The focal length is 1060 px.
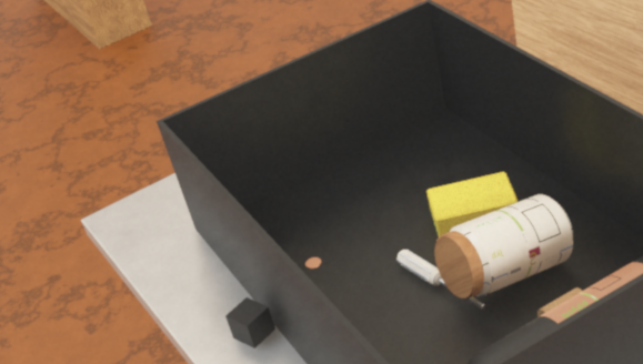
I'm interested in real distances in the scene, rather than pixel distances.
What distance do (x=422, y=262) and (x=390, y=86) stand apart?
1.045 ft

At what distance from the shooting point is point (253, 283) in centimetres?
120.5

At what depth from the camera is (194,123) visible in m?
1.314

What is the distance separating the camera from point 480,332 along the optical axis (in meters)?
1.120

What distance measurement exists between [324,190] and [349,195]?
0.039m

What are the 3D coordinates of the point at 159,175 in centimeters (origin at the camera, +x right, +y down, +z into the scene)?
(-44.3, -1.7, 291.7)

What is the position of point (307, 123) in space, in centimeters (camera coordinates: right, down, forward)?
(-1.9, -7.7, 139.4)

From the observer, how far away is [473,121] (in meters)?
1.436

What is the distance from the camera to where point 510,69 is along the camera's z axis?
1.284 m

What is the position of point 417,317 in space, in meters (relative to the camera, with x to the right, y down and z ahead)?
(0.105, 0.150, 1.159)

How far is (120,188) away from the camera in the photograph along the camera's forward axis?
290.8 cm

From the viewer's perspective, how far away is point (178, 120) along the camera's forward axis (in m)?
1.301

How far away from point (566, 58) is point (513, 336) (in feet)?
2.574

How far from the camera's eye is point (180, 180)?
1.327 meters

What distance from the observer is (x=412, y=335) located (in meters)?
1.138
